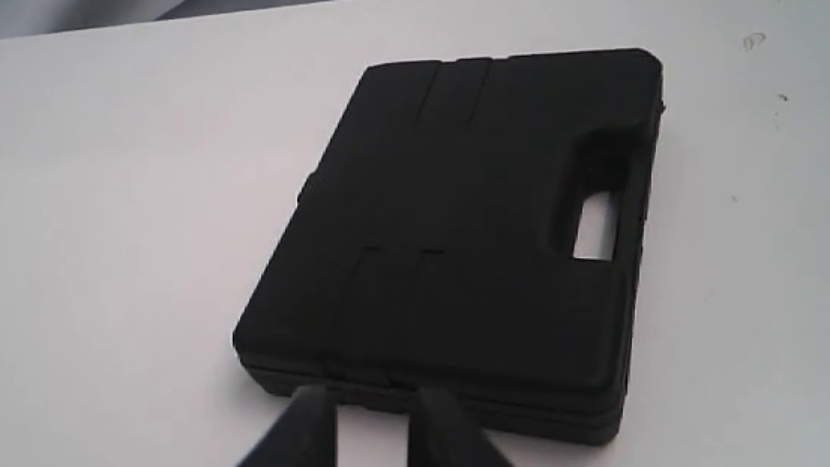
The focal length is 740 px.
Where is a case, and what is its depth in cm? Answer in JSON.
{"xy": [425, 271], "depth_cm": 42.5}
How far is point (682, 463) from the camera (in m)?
0.37
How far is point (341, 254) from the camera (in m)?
0.45
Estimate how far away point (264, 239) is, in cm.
56.3
